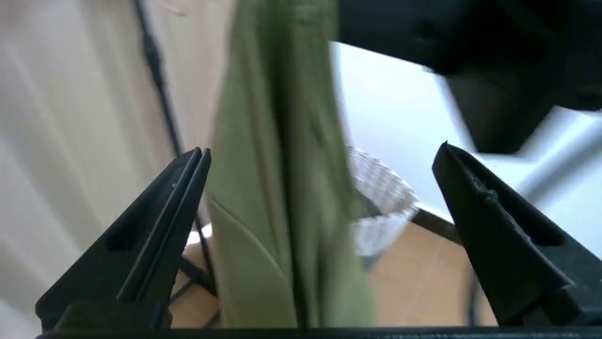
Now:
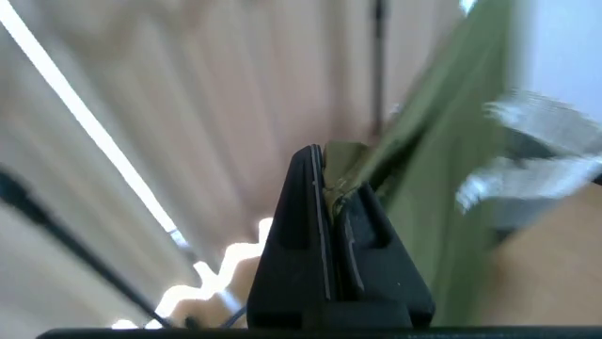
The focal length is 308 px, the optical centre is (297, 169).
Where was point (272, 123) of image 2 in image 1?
[45, 179]
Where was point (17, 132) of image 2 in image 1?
out of view
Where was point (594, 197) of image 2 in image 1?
[415, 237]
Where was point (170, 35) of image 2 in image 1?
out of view
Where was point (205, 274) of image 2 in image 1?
out of view
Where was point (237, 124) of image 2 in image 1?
out of view
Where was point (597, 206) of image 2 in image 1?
[417, 246]
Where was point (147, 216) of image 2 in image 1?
out of view
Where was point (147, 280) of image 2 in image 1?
out of view
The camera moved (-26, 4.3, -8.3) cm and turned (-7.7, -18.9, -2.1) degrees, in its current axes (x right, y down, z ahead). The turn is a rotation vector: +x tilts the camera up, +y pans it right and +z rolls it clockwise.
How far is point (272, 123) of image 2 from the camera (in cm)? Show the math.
Match in image 1: (45, 179)
Lens distortion: small
Without the rotation = (45, 179) rotated by (7.7, 18.9, 2.1) degrees = (182, 133)
Disparity in x = 182 - 272 = -90 px
Pixels from centre = 182 - 297 = -115 px
Depth = (focal length · move right - pixels from centre · move ahead) / disparity = (308 · (-26) - (-115) · (-8.3)) / (-90) = (-8008 - 954.5) / (-90) = -8962.5 / (-90) = 99.6 cm
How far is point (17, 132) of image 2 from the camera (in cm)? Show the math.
Match in image 1: out of view, so can't triangulate
Estimated depth ≈ 62.3 cm
